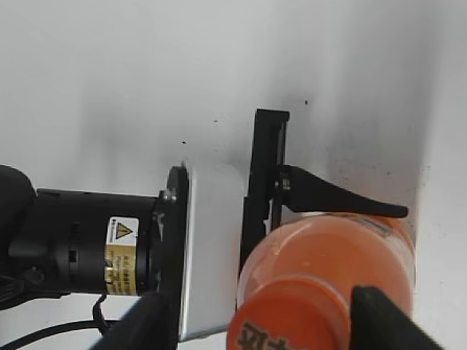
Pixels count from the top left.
the cap at column 287, row 342 relative to the jaws, all three axes please Answer: right: 0.6 centimetres / down: 0.2 centimetres / back: 0.3 centimetres
